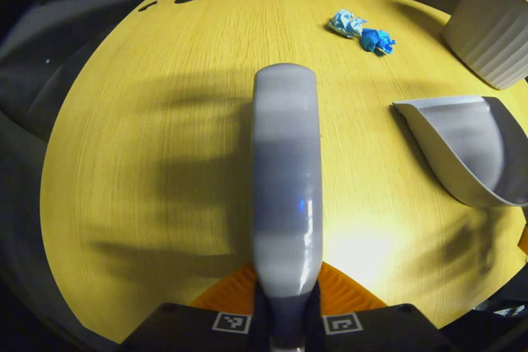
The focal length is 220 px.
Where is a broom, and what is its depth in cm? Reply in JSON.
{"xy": [287, 179], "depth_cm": 11.2}
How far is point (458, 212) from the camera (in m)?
0.19
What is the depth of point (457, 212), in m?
0.19
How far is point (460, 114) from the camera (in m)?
0.21
